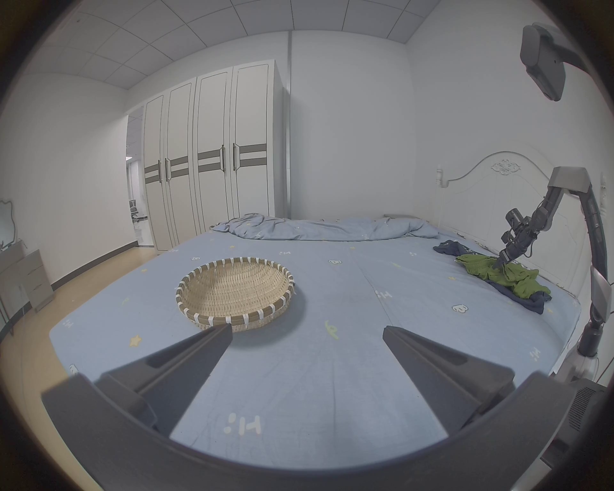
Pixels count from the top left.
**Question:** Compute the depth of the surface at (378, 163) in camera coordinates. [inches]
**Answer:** Estimated at 67.4 inches.

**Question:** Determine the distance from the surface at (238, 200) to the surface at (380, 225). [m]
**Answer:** approx 1.188 meters

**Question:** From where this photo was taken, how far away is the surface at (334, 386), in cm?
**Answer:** Around 20.7 centimeters.

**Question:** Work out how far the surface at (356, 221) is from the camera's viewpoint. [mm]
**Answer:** The surface at (356, 221) sits about 1115 millimeters away.

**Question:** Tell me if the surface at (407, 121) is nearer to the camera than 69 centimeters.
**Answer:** Nope.

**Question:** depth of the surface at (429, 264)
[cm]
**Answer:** Looks like 60.8 centimeters.

